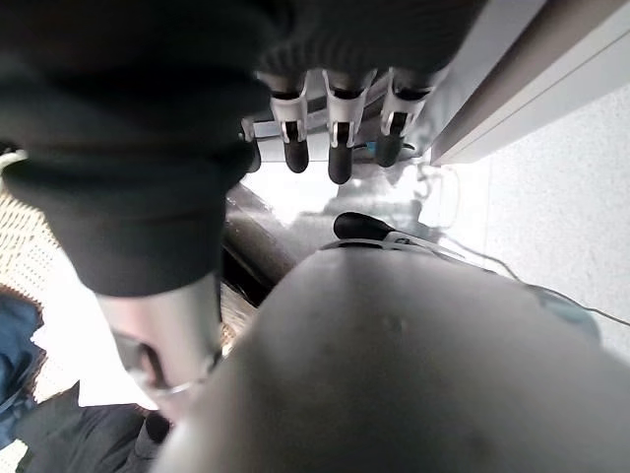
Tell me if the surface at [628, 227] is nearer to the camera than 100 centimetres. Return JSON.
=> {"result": true}
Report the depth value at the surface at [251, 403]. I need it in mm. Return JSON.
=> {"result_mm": 89}
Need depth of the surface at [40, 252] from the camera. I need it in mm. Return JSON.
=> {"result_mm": 368}
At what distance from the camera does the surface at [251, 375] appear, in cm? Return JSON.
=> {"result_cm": 9.9}
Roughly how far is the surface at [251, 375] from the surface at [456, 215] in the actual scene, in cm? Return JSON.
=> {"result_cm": 61.2}
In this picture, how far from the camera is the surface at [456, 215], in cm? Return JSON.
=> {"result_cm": 60.9}
